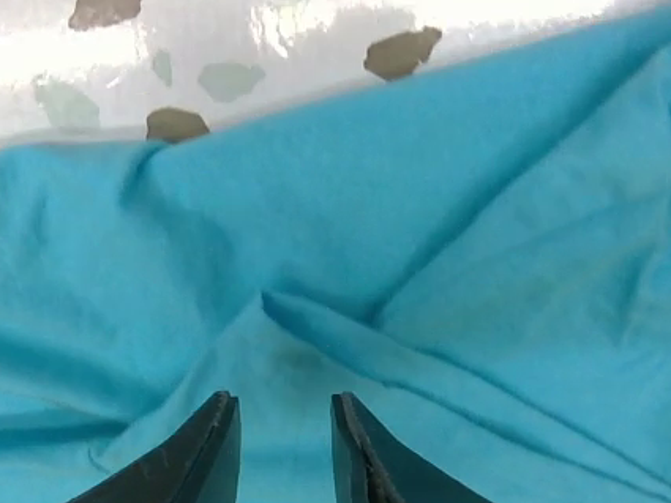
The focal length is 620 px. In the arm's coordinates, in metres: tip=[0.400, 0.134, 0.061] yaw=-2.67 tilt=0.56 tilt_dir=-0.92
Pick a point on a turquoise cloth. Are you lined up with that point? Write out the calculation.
Turquoise cloth: pixel (517, 246)
Spot straight below the gripper: (295, 362)
Gap right in the image ~ 0.056 m
Gap up in the image ~ 0.035 m
Image right, in the arm's axes = (cos(yaw), sin(yaw)) = (cos(-2.67), sin(-2.67)) = (-0.891, -0.454)
Image up, in the arm's axes = (-sin(yaw), cos(yaw)) = (0.454, -0.891)
Move = gap right * image right + gap up * image up = 0.056 * (-0.891, -0.454) + 0.035 * (0.454, -0.891) = (-0.034, -0.057) m
Target = tip + move = (0.400, 0.134) + (-0.034, -0.057) = (0.366, 0.077) m
Distance to move = sqrt((-0.034)**2 + (-0.057)**2) = 0.066 m
Lined up (within 0.02 m)? 0.066 >= 0.02, so no
